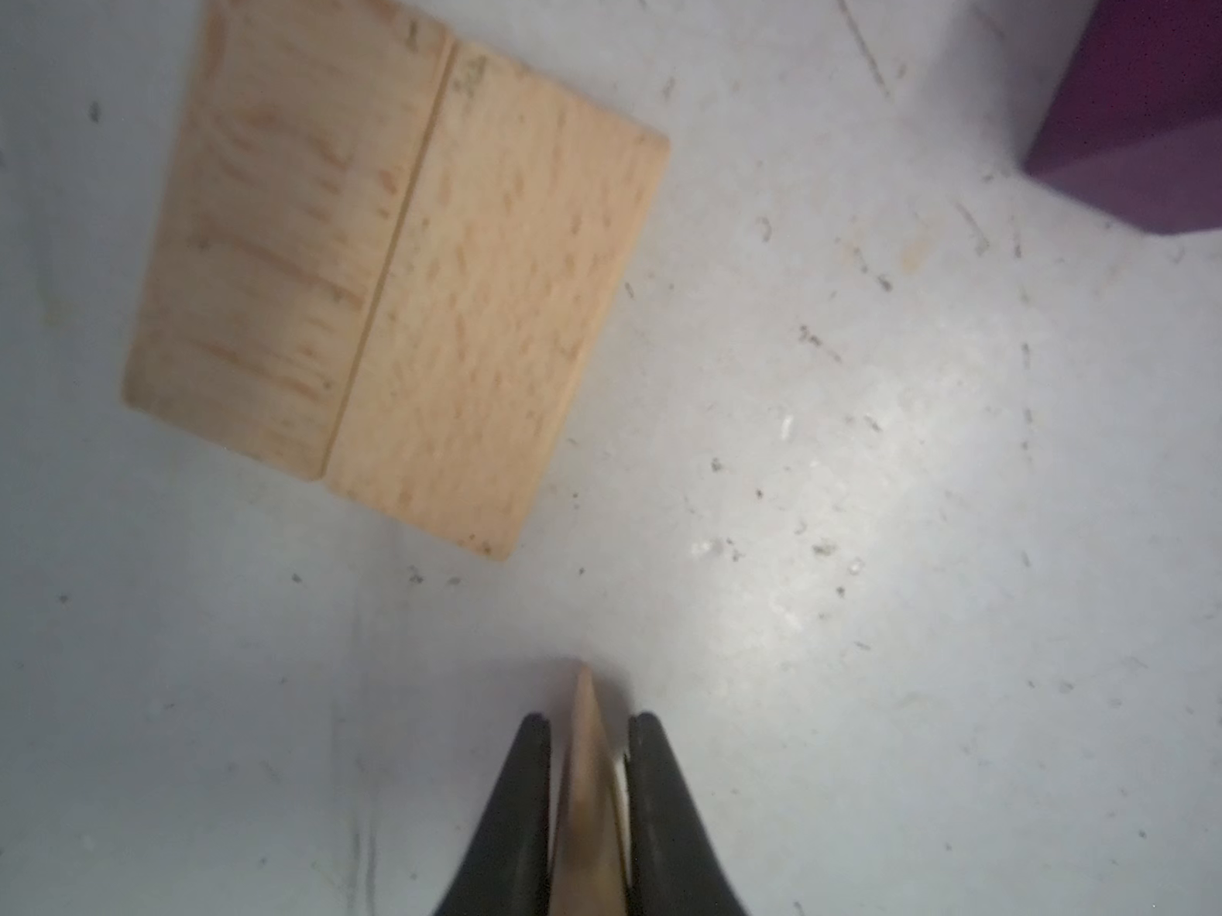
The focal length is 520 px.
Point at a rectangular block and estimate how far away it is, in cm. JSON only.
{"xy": [536, 183], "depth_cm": 6.5}
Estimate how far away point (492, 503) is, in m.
0.075
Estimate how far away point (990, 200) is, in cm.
7.8
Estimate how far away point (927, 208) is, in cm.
7.8
